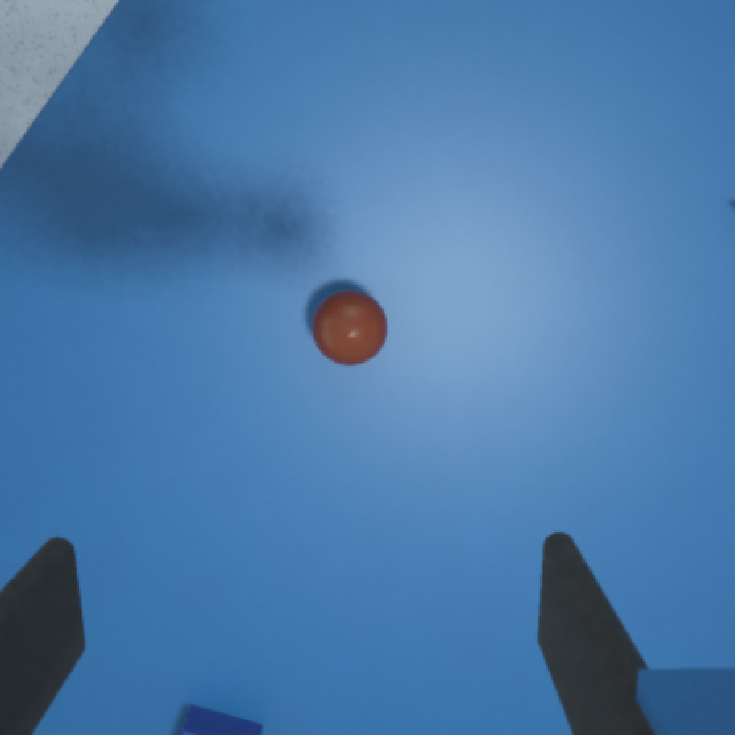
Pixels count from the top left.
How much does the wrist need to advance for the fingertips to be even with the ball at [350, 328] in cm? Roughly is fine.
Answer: 22 cm
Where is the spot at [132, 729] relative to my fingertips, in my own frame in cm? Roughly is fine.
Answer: Left 14 cm / down 26 cm / forward 26 cm
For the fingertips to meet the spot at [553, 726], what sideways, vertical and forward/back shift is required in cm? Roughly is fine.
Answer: Right 13 cm / down 27 cm / forward 27 cm
